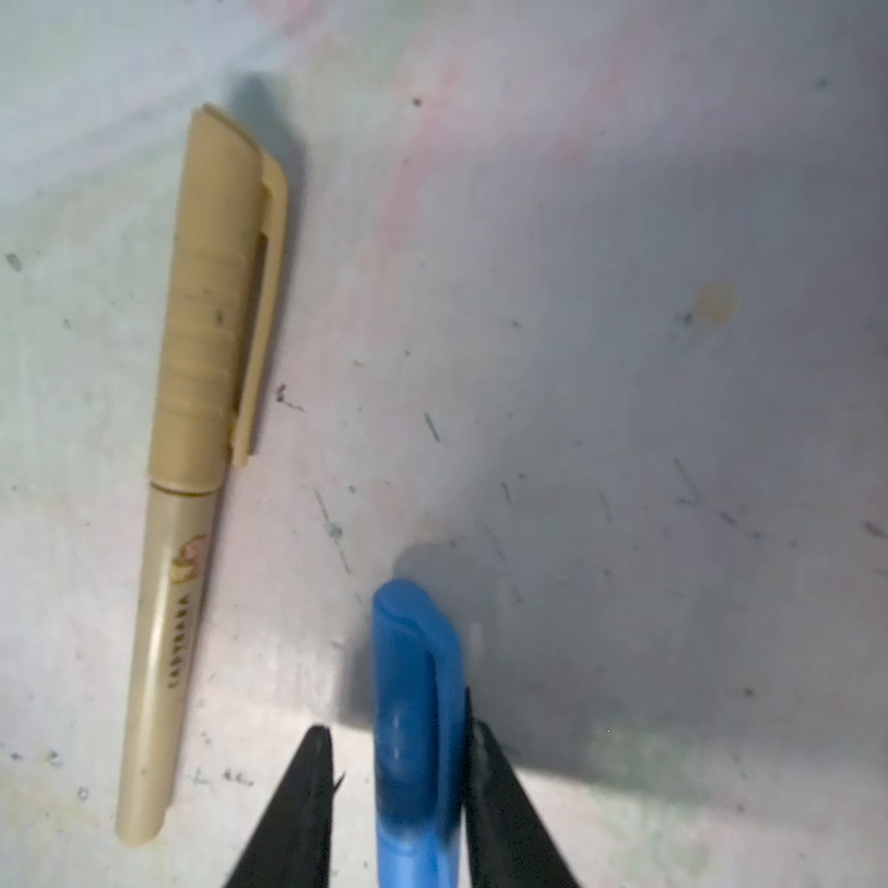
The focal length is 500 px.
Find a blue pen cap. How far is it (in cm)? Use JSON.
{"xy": [420, 689], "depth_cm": 8.6}
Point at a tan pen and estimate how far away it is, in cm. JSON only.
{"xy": [233, 180], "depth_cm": 8.0}
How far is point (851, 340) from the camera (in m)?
0.075
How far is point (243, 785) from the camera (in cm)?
11.3
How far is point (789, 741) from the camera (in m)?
0.087
